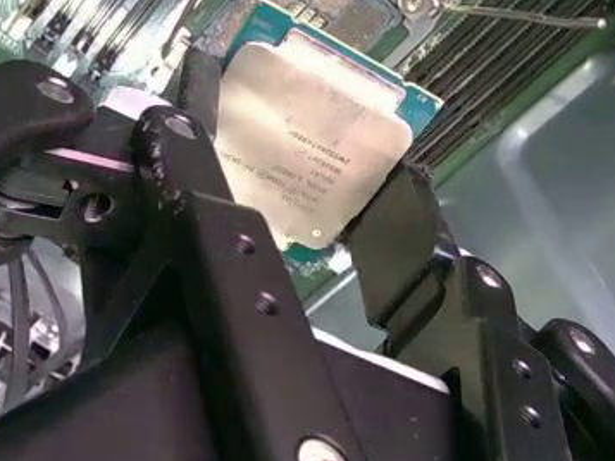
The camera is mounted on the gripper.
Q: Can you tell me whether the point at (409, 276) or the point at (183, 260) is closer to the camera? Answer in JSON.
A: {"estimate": "point at (183, 260)"}
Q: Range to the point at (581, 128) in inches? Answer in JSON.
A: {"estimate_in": 10.0}
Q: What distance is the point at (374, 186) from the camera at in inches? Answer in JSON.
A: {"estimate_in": 6.0}
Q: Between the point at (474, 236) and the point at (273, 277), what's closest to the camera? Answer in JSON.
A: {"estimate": "point at (273, 277)"}
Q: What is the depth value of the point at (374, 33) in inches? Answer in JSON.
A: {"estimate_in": 9.7}
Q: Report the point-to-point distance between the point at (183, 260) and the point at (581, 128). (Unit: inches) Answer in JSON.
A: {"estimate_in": 8.2}
